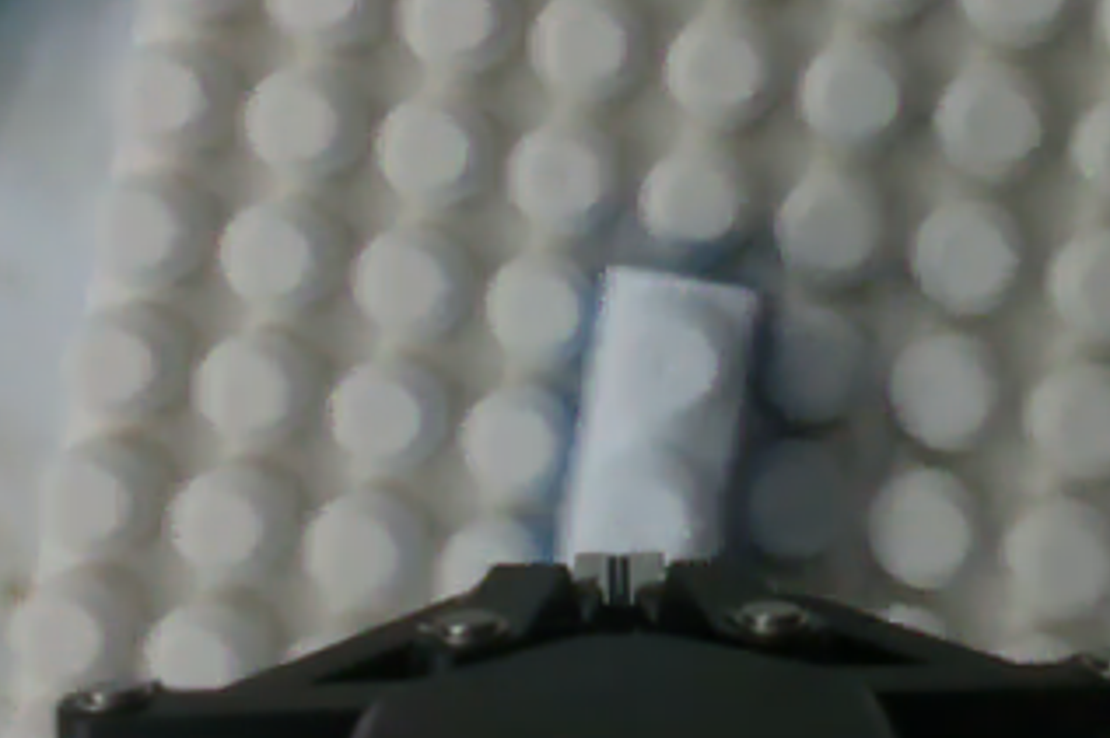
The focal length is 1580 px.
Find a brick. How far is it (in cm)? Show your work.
Position in the image: (663, 417)
Edge pixels: (580, 410), (743, 434)
Size in the image = sqrt((743 - 580)^2 + (434 - 410)^2) = 165 px
Physical size ≈ 3.6 cm
Distance = focal length * physical size / size in the image = 1580 * 3.6 / 165 = 34.5 cm
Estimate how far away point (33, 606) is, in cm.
37.2
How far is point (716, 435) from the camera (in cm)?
34.5
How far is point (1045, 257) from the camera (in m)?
0.365
